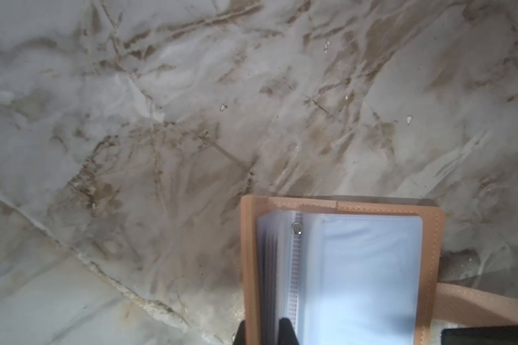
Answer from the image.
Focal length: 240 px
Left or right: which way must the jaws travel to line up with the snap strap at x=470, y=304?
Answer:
Hmm, right.
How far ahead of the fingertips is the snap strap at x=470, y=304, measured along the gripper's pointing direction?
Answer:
Something like 2.4 cm.
